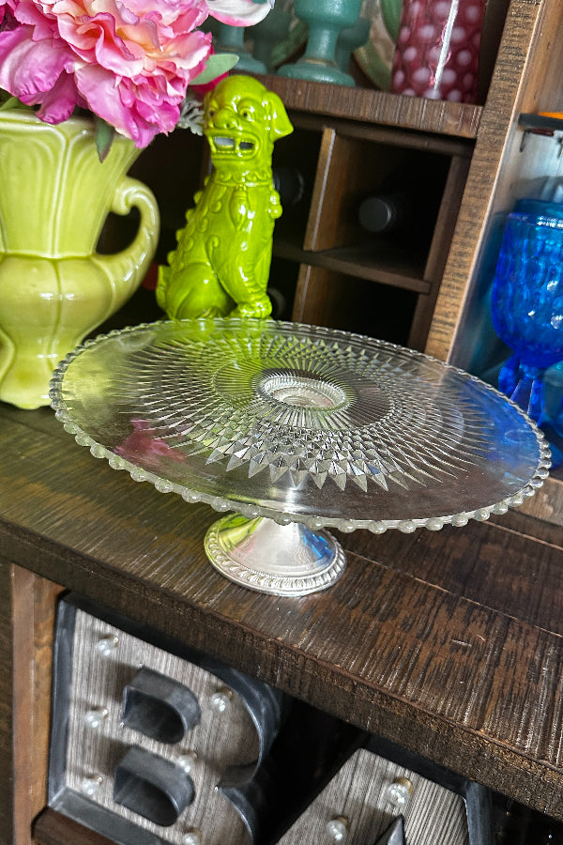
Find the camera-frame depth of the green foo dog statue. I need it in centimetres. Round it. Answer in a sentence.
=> The distance from the camera to the green foo dog statue is 76 centimeters.
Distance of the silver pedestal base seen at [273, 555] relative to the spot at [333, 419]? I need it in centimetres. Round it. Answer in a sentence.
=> A string stretched from the spot at [333, 419] to the silver pedestal base seen at [273, 555] would measure 10 centimeters.
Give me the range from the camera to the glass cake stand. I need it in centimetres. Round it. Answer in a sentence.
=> From the lens, the glass cake stand is about 61 centimeters away.
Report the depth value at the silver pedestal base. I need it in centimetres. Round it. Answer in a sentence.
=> Looking through the camera, the silver pedestal base is about 66 centimeters away.
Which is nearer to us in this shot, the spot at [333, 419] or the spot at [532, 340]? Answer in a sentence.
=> Comparing the spot at [333, 419] and the spot at [532, 340], the smaller distance from the camera belongs to the spot at [333, 419].
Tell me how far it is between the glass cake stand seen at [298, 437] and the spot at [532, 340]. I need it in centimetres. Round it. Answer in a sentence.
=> The segment joining the glass cake stand seen at [298, 437] and the spot at [532, 340] has a length of 24 centimeters.
